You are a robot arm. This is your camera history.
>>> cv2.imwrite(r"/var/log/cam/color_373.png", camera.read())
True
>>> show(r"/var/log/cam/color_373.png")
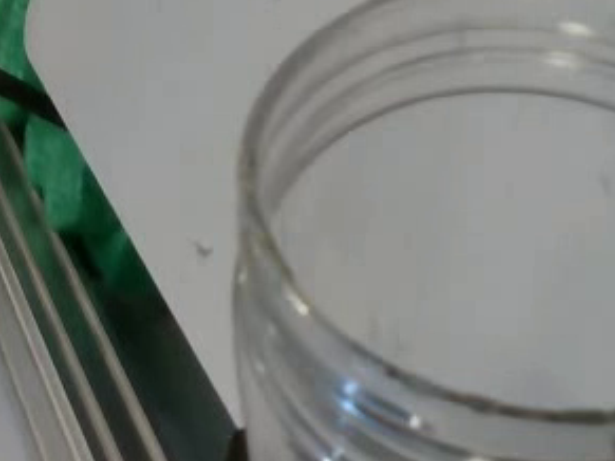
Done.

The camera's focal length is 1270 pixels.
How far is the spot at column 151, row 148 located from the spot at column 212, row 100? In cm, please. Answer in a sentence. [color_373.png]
The real-world distance between the spot at column 151, row 148 and the spot at column 212, row 100 is approximately 6.0 centimetres.
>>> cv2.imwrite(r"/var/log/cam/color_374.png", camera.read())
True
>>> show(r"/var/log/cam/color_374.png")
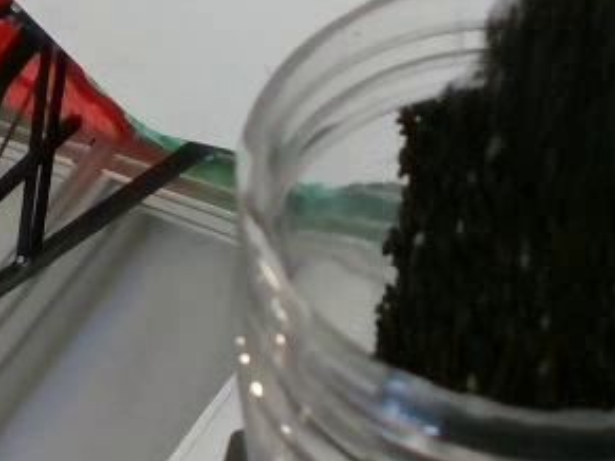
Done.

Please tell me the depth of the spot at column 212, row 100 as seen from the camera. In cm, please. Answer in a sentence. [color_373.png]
From where the picture was taken, the spot at column 212, row 100 is about 61.5 centimetres away.
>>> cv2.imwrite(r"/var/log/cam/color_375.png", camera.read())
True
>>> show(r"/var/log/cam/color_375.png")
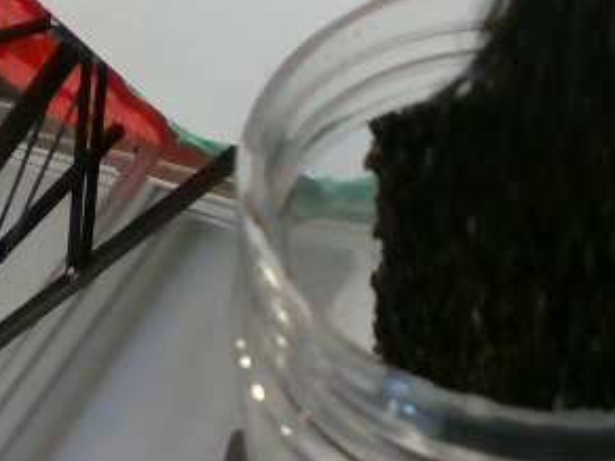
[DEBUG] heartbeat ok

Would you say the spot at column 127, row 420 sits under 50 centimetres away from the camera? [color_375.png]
no
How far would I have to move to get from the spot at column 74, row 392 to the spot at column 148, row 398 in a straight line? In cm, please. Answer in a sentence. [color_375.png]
The segment joining the spot at column 74, row 392 and the spot at column 148, row 398 has a length of 9.8 centimetres.
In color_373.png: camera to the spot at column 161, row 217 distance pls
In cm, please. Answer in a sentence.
The spot at column 161, row 217 has a depth from the camera of 64.2 centimetres.
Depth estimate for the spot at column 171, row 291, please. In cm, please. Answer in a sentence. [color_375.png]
The distance from the camera to the spot at column 171, row 291 comes out to 117.2 centimetres.
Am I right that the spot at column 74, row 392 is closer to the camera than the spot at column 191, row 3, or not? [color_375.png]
no
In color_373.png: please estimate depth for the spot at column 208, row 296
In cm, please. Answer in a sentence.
The range from the camera to the spot at column 208, row 296 is 59.6 centimetres.
